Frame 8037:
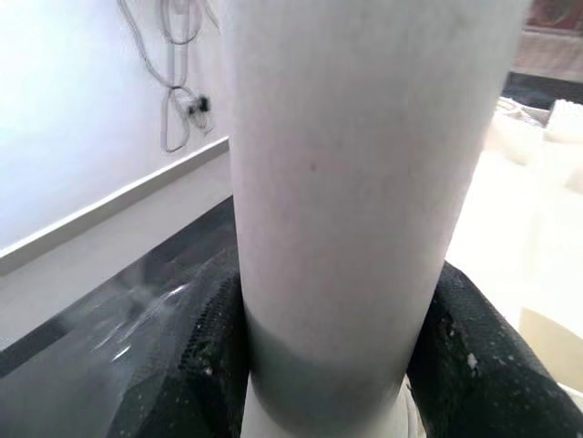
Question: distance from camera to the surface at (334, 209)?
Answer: 5.2 cm.

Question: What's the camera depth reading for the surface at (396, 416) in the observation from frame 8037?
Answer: 8.5 cm.

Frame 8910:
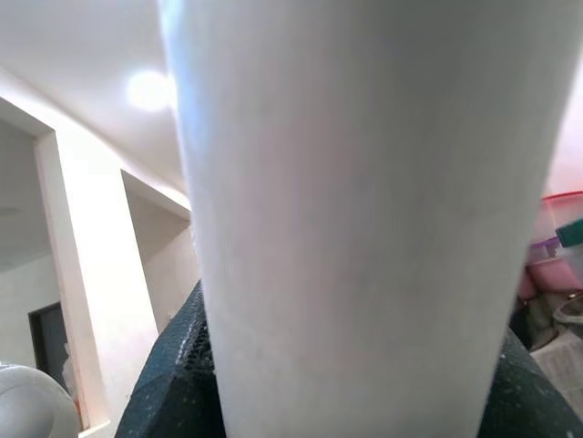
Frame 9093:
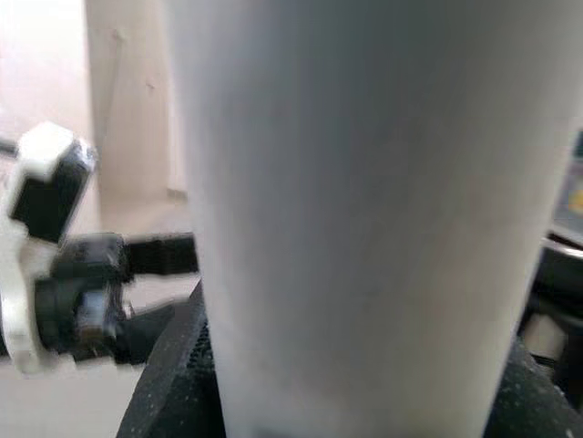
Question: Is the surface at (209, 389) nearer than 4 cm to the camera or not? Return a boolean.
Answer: False

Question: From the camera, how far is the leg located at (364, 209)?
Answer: 5.0 cm.

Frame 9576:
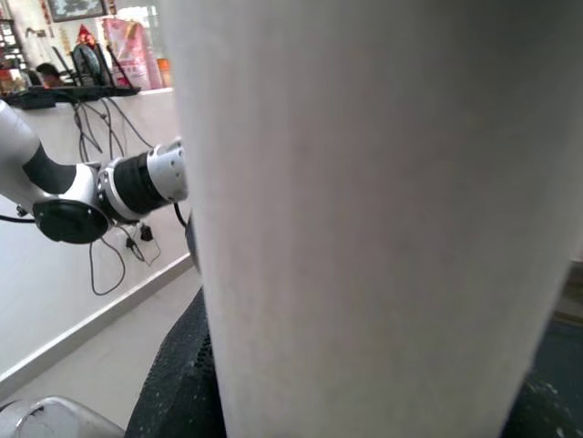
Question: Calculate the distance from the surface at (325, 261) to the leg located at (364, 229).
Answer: 0.7 cm.

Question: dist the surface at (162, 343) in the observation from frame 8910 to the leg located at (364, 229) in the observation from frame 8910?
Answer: 4.4 cm.

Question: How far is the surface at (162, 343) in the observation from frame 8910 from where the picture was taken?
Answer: 6.8 cm.

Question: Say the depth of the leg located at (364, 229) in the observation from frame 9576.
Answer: 4.8 cm.

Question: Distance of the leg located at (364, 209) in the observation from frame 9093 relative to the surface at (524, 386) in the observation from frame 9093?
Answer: 4.8 cm.

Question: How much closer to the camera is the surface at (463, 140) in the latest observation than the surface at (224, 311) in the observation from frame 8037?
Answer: 2.4 cm.

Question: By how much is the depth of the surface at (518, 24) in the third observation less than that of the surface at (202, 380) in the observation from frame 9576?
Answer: 2.2 cm.

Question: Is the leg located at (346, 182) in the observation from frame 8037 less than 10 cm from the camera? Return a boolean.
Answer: True

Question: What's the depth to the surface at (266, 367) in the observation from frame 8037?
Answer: 7.2 cm.

